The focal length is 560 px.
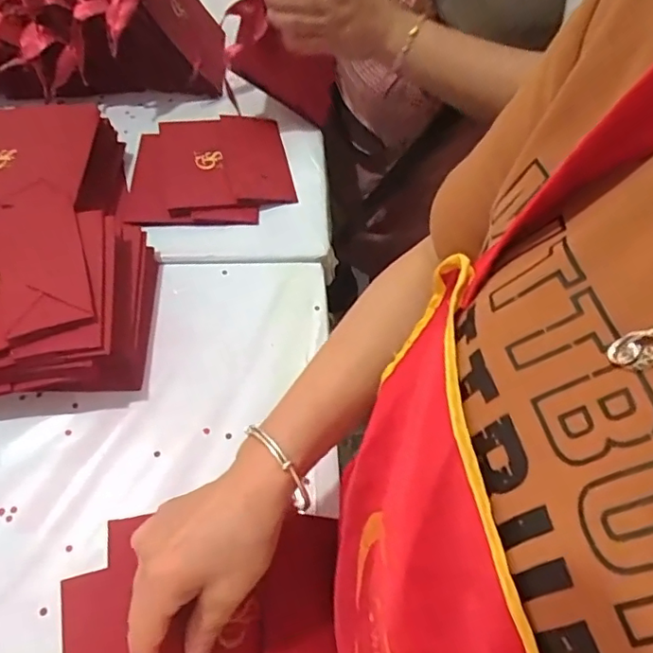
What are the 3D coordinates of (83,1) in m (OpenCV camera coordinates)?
(-0.269, -0.361, 0.585)

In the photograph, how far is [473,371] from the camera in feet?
0.628

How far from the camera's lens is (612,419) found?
0.517 feet

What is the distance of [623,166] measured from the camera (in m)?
0.181

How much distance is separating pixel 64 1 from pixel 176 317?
1.315 ft

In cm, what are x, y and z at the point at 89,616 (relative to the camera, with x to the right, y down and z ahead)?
(-16.3, 19.9, 38.2)

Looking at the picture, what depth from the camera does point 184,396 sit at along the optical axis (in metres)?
0.479

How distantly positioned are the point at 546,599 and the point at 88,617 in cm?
34.1

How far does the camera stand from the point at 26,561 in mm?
402

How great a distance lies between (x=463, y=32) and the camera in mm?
557

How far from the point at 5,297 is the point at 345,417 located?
0.301 meters

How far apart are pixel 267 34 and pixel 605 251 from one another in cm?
54.7

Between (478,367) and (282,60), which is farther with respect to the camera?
(282,60)

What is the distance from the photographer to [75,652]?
1.218 ft

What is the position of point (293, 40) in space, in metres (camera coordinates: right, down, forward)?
(-0.032, -0.277, 0.526)

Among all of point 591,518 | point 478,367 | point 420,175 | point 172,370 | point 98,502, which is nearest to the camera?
point 591,518

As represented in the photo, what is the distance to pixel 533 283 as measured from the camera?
0.184m

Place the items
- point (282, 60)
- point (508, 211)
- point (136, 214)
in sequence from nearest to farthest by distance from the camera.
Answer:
1. point (508, 211)
2. point (136, 214)
3. point (282, 60)

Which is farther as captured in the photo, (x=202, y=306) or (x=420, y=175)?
(x=420, y=175)

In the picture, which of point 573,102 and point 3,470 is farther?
point 3,470

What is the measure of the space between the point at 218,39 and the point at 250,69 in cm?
19.0

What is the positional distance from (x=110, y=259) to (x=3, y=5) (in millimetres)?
395

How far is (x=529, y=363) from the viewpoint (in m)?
0.178
